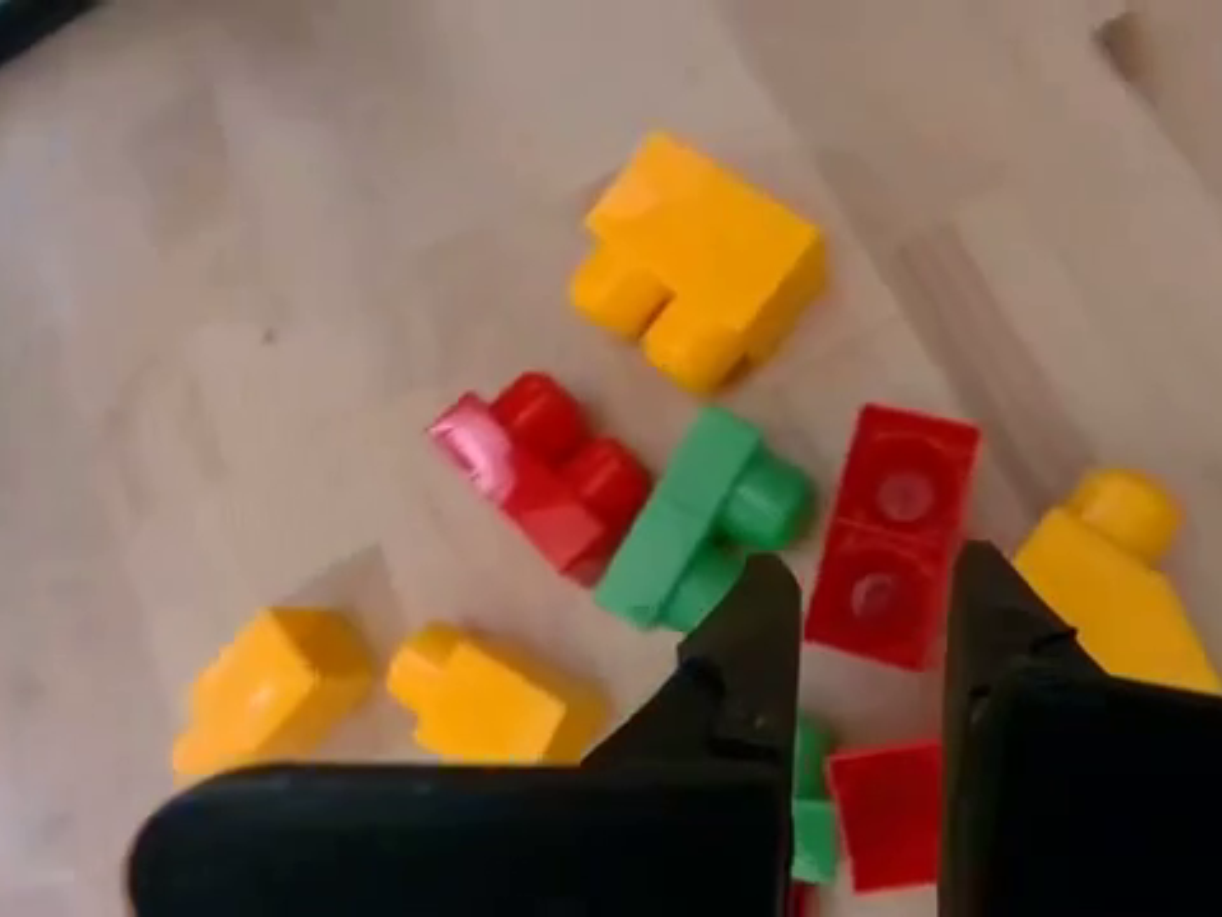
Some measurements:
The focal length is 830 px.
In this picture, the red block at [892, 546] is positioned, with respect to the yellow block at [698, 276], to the right.
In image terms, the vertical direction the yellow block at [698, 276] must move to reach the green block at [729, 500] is down.
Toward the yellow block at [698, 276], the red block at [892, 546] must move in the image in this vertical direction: up.
